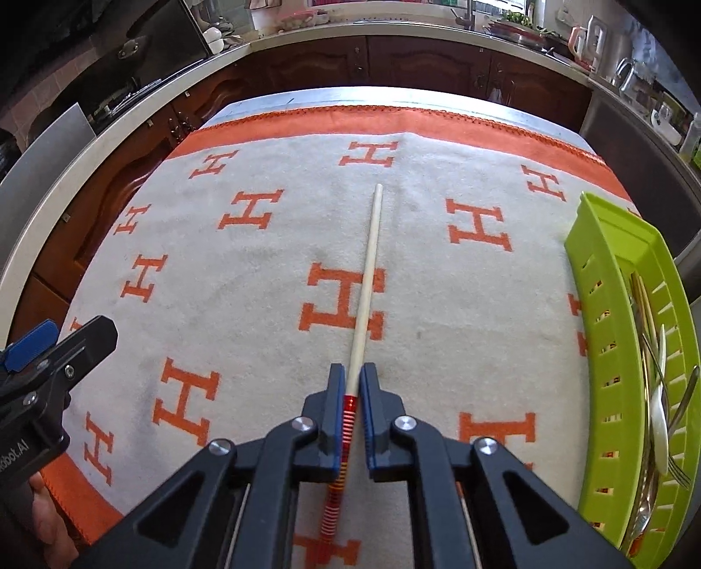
Between the surface at column 408, row 123 and the surface at column 387, row 310, the nearer to the camera turns out to be the surface at column 387, row 310.
The z-distance from the camera to the surface at column 306, row 518 is 3.8 inches.
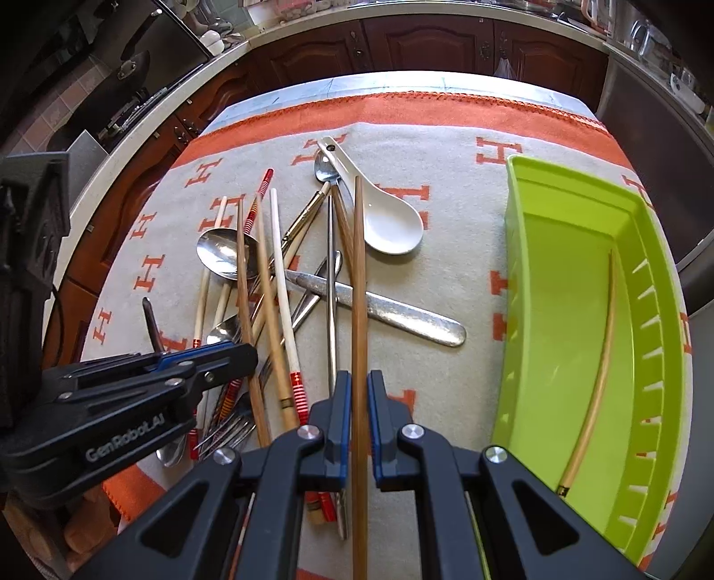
Between the surface at column 253, row 299 and the surface at column 228, row 444, the nearer to the camera turns out to be the surface at column 228, row 444.
The z-distance from the camera to the surface at column 213, row 223 is 9.2 inches.
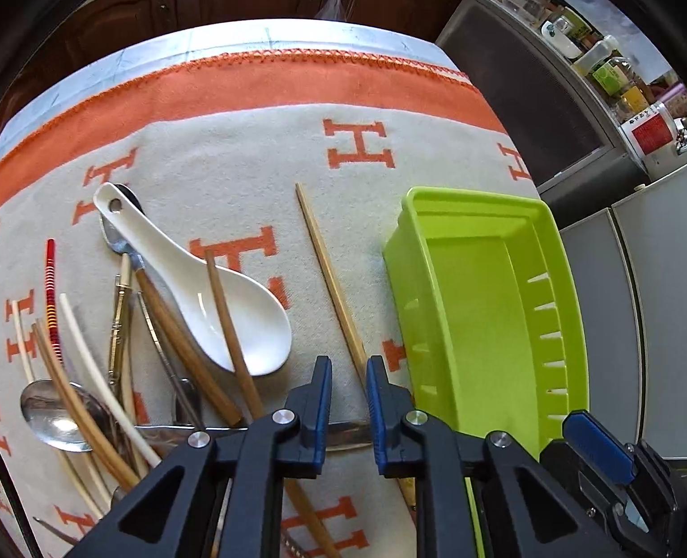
Between the surface at column 311, row 286 and the surface at column 220, row 75, the nearer to the camera turns out to be the surface at column 311, row 286.
The z-distance from the camera to the surface at column 280, row 157 is 6.0 inches.
